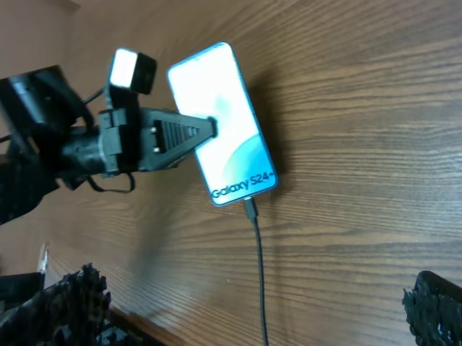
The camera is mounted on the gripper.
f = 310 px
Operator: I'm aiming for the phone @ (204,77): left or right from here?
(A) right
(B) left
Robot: B
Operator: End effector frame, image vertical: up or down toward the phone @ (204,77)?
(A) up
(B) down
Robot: A
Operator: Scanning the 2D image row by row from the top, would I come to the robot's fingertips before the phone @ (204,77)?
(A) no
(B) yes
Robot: A
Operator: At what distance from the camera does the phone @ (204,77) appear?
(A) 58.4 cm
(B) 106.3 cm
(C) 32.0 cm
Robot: C
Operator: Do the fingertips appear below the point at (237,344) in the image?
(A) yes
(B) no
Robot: B
